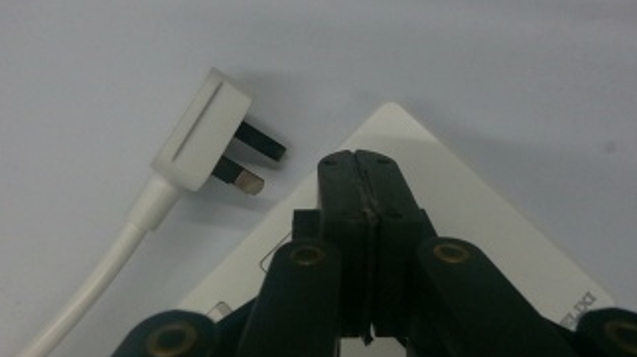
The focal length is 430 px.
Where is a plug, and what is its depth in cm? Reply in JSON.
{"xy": [192, 158], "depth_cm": 12.2}
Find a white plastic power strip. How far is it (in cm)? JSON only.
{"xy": [474, 215], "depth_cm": 11.7}
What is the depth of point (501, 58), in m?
0.150
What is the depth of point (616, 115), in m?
0.143
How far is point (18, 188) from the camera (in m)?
0.161
